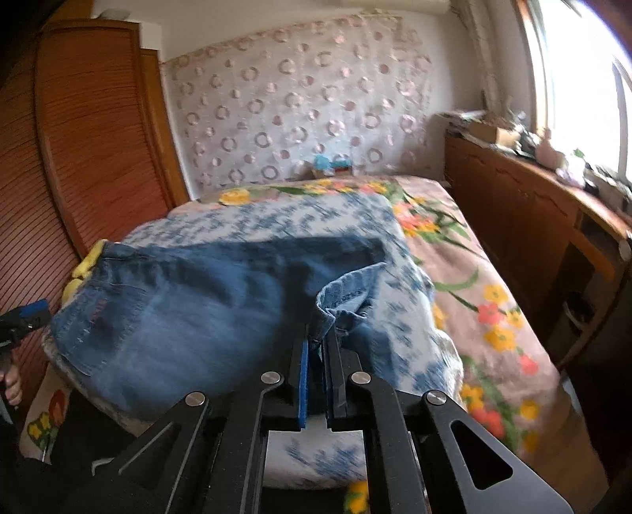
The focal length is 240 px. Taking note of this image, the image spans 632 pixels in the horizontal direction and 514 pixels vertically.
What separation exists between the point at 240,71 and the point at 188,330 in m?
2.13

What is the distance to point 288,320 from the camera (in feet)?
0.90

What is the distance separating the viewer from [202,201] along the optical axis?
1.34 metres

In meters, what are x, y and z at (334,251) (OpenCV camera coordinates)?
(0.029, -0.030, 0.363)

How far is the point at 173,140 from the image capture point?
1.79 meters

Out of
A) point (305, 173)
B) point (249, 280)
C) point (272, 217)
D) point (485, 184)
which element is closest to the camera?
point (249, 280)

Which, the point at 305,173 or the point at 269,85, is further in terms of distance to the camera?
the point at 305,173

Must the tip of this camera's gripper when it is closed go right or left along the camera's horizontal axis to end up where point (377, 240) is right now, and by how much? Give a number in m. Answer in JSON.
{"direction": "right", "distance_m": 0.097}

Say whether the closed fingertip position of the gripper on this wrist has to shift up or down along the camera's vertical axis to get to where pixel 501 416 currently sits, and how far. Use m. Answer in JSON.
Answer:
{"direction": "down", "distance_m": 0.239}

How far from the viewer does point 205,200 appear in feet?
4.45

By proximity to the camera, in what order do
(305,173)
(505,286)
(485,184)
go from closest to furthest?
(505,286) < (485,184) < (305,173)

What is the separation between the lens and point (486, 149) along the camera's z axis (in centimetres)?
115.1

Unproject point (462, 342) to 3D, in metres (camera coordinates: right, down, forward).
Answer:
(0.329, 0.156, 0.467)

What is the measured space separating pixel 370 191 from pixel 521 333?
3.366 ft

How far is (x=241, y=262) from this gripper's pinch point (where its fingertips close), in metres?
0.25

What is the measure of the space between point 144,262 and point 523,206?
5.019 feet

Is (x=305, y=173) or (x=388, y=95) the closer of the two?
(x=388, y=95)

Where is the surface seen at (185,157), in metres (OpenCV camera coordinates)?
(-1.216, -1.076, 1.944)

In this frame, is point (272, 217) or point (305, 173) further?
point (305, 173)

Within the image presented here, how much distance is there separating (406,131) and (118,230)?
6.793 ft

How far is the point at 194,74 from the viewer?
1.45m

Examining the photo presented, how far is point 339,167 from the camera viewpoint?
1841 mm

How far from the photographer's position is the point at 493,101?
1116 mm

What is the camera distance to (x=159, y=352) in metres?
0.24

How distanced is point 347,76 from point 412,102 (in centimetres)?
55.4

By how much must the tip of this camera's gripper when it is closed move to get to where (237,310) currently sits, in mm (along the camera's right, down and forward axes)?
(-97, 11, 168)

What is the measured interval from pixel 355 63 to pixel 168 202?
168.6 centimetres
